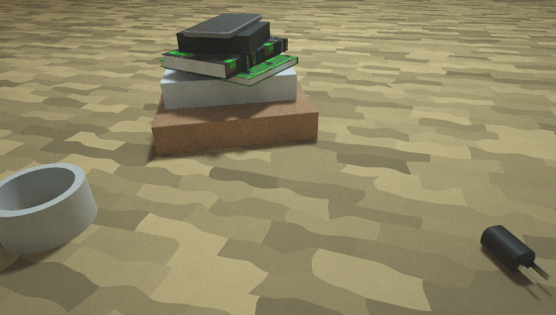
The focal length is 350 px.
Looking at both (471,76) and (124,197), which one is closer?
(124,197)

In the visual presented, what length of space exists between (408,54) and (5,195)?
921mm

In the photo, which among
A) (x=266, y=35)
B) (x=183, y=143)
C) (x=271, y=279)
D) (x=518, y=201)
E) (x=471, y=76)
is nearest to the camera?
(x=271, y=279)

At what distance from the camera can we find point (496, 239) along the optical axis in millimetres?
324

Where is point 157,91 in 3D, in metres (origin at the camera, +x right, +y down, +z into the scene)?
(-0.257, -0.140, 0.739)

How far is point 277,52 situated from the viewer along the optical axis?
59.0cm

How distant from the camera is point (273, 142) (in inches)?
21.05

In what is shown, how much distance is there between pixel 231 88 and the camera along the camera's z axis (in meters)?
0.536

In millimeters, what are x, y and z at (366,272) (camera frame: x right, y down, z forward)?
(82, 106, 320)

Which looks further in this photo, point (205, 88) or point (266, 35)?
point (266, 35)

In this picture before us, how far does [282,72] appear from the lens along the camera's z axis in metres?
0.548

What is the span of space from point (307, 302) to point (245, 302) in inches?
2.09

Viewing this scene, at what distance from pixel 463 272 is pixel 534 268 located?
0.058 meters

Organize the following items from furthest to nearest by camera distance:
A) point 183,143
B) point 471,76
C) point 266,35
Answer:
point 471,76, point 266,35, point 183,143

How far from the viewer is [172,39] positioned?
1157 millimetres

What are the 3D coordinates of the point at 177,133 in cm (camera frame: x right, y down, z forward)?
(-14.5, -3.4, 49.9)

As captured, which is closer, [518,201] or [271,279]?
[271,279]

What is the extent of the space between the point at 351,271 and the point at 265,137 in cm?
26.1

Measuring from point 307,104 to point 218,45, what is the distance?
0.160m

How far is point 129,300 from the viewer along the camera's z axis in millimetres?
301

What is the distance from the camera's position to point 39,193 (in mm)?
406

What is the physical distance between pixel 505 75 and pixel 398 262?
66.5 centimetres

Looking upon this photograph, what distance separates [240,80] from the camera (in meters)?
0.502
